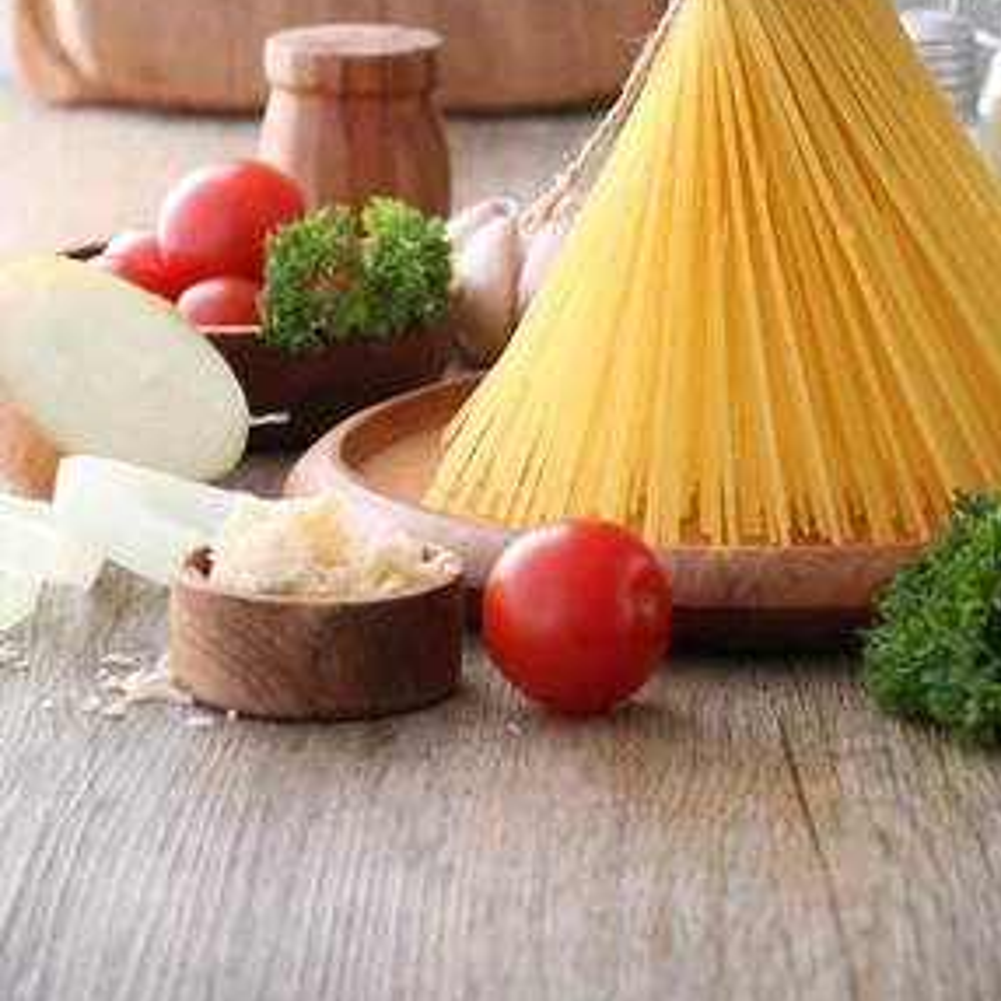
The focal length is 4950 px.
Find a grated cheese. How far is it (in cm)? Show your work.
Pixel: (320, 554)
Opposite edges: (215, 544), (456, 565)
Size in pixels = sqrt((456 - 215)^2 + (565 - 544)^2) = 242 px
True size: about 4.1 cm
Distance from the camera = focal length * true size / size in pixels = 4950 * 4.1 / 242 = 83.9 cm
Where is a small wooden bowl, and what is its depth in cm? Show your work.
Pixel: (313, 649)
Opposite edges: (173, 642), (460, 656)
Size in pixels = sqrt((460 - 173)^2 + (656 - 642)^2) = 287 px
True size: about 4.9 cm
Distance from the camera = focal length * true size / size in pixels = 4950 * 4.9 / 287 = 84.5 cm
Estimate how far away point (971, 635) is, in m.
0.82
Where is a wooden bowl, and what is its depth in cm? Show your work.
Pixel: (698, 572)
Opposite edges: (299, 460), (866, 614)
Size in pixels = sqrt((866 - 299)^2 + (614 - 460)^2) = 588 px
True size: about 10.3 cm
Distance from the camera = focal length * true size / size in pixels = 4950 * 10.3 / 588 = 86.7 cm
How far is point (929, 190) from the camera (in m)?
0.90
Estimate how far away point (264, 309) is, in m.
1.01
